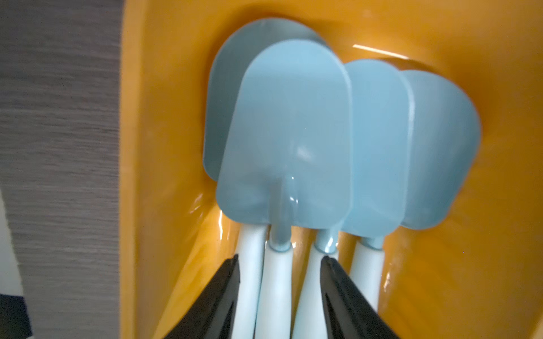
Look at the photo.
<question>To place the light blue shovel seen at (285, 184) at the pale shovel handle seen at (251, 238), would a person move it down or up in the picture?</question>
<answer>Down</answer>
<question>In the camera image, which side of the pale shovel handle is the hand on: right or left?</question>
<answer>Right</answer>
